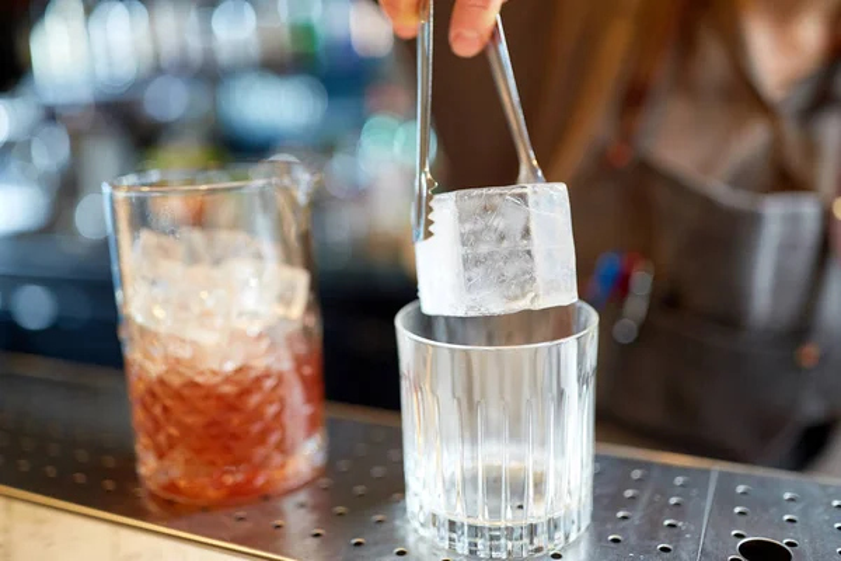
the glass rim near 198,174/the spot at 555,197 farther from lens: The glass rim near 198,174.
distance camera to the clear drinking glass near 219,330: 53.2 cm.
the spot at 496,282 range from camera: 47.9 cm.
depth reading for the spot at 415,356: 49.4 cm.
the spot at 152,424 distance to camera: 54.8 cm.
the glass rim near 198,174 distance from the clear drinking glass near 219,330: 10.1 cm.
